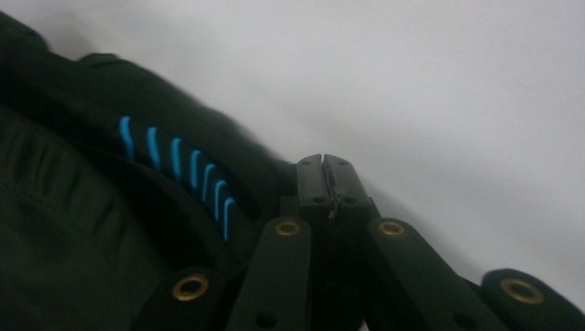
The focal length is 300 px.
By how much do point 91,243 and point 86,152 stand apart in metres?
0.056

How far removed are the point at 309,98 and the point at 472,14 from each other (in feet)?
0.339

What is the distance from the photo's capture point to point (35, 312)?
0.443 feet

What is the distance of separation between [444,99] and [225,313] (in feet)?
0.452

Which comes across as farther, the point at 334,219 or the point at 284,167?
the point at 284,167

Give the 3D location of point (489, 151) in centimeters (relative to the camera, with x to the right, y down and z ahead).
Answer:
(8.7, -0.6, 13.1)

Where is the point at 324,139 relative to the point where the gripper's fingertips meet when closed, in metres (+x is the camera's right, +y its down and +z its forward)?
(0.007, -0.019, 0.031)

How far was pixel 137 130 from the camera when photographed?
144 mm

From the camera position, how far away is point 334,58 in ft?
0.541

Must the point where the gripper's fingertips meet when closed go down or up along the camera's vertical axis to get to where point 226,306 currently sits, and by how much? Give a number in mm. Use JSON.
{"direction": "down", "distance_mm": 20}

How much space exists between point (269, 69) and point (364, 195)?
11.1 cm

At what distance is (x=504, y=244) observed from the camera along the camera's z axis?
11.4 centimetres

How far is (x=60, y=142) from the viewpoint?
15.6 cm

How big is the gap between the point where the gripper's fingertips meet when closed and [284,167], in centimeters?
2.1

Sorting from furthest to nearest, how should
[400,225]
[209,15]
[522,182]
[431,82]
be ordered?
1. [209,15]
2. [431,82]
3. [522,182]
4. [400,225]

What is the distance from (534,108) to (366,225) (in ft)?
0.393

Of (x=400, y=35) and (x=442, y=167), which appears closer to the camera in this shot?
(x=442, y=167)

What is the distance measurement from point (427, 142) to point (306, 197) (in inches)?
3.24

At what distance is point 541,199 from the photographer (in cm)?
12.0

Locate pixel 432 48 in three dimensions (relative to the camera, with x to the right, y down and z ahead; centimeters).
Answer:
(7.5, -6.2, 15.9)

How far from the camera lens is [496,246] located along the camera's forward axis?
0.114 metres

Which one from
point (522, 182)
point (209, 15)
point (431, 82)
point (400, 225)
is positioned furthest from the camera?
point (209, 15)

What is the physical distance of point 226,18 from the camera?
0.628 feet

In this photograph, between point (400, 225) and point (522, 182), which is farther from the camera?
point (522, 182)

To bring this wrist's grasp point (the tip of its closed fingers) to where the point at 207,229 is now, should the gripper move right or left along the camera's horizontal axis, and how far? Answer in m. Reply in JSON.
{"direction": "left", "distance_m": 0.043}

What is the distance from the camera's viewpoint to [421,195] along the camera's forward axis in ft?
0.413

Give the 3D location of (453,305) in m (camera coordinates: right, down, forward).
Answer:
(0.027, 0.023, 0.049)
